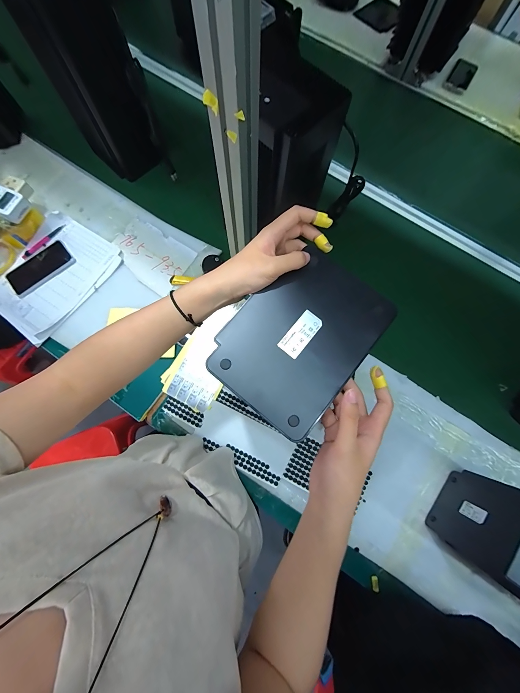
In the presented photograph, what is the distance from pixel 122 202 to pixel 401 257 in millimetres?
818

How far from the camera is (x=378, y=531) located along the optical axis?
575 millimetres

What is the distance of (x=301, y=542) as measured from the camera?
10.96 inches

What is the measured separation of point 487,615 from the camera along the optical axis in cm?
52.2

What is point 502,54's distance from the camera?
2.869 ft

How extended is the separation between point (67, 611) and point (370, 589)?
0.614 meters

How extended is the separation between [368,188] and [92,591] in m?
0.926

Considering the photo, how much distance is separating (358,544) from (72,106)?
56.83 inches

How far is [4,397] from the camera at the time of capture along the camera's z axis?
0.263 m

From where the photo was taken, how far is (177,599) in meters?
0.202

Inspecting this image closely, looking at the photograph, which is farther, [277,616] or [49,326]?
[49,326]

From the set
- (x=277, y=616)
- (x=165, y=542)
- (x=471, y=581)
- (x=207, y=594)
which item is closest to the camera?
(x=207, y=594)

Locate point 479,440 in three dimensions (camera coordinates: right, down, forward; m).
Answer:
(0.497, 0.212, 0.603)

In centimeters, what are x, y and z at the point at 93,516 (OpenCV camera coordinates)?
(-13.5, 13.8, 21.7)

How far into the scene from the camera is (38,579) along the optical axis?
170mm

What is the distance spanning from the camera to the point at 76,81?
77.9 cm

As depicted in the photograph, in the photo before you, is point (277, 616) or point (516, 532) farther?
point (516, 532)

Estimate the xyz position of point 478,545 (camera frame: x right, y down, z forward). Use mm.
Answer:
(370, 337, 453)

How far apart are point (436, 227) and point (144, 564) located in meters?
0.936

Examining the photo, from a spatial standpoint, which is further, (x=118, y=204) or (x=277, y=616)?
(x=118, y=204)

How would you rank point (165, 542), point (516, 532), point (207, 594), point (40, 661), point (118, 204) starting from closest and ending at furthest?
point (40, 661) < point (207, 594) < point (165, 542) < point (516, 532) < point (118, 204)

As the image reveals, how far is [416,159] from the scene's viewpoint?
39.74 inches
